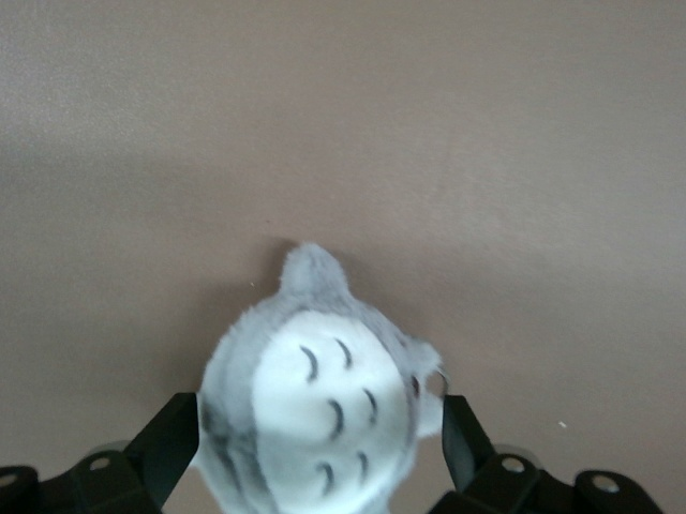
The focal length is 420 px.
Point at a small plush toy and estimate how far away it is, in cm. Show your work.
Location: (317, 406)
Edge pixels: (222, 339), (399, 481)
Apparent size = √((399 - 222)² + (481 - 339)²) = 227 px
Physical size ≈ 8.0 cm
Distance = focal length × physical size / apparent size = 420 × 8.0 / 227 = 14.8 cm
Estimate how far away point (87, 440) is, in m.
0.183
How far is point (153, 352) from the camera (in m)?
0.181
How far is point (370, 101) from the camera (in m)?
0.178
